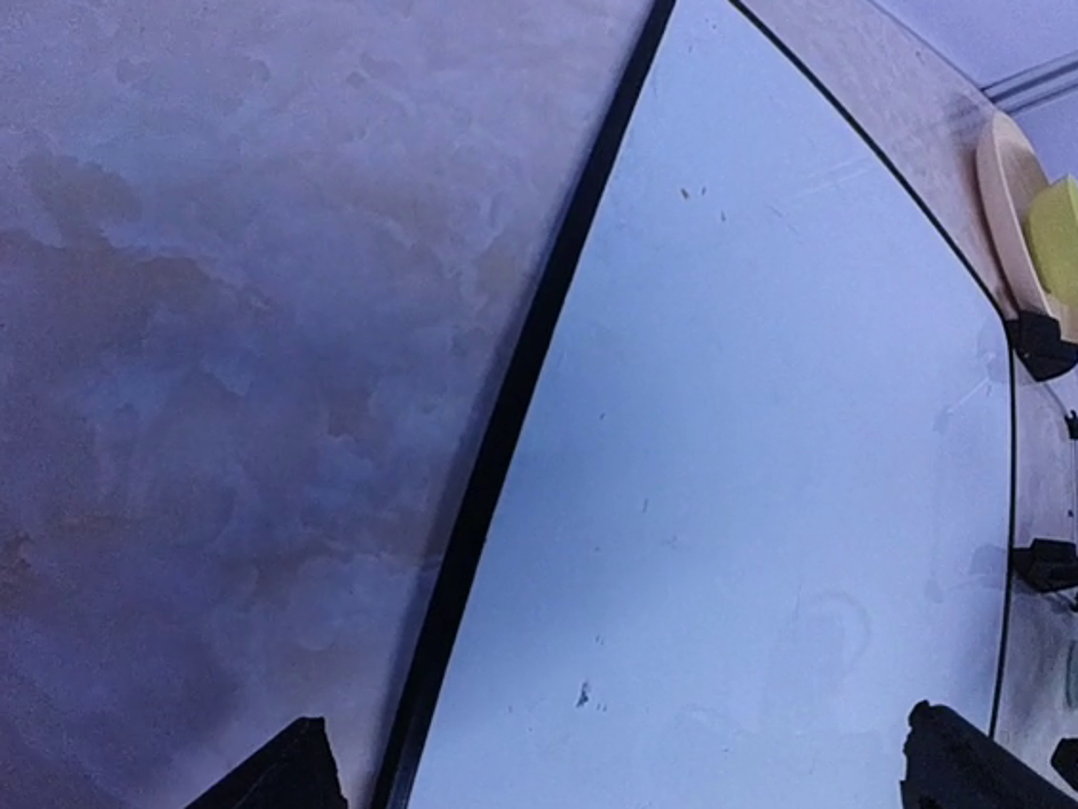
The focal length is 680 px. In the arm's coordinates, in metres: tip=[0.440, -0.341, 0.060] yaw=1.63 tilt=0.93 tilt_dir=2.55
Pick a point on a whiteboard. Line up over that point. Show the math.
Whiteboard: at (745, 558)
Where the gripper would land: (478, 713)
Offset right in the picture ≈ 0.083 m
Offset up in the picture ≈ 0.034 m
Picture right, in the arm's axes = (cos(yaw), sin(yaw)) = (cos(1.63), sin(1.63)) = (-0.059, 0.998)
Picture up, in the arm's axes = (-sin(yaw), cos(yaw)) = (-0.998, -0.059)
Move = offset right · picture right + offset up · picture up = 0.083 · (-0.059, 0.998) + 0.034 · (-0.998, -0.059) = (-0.039, 0.081) m
Goal = tip + move = (0.440, -0.341) + (-0.039, 0.081) = (0.401, -0.260) m
Length of the move = √((-0.039)² + 0.081²) = 0.090 m
Lined up to begin with (within 0.02 m)? 0.090 ≥ 0.02, so no
